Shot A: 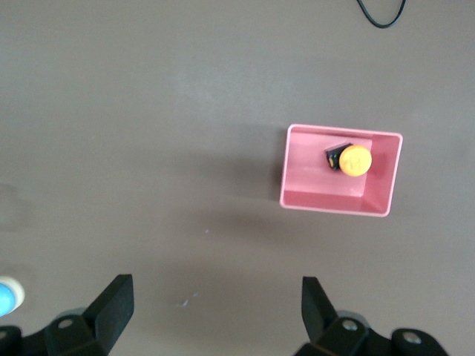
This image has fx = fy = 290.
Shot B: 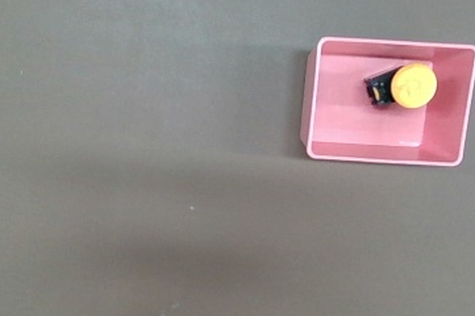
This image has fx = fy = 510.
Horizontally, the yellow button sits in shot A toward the right.
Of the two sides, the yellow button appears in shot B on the right.
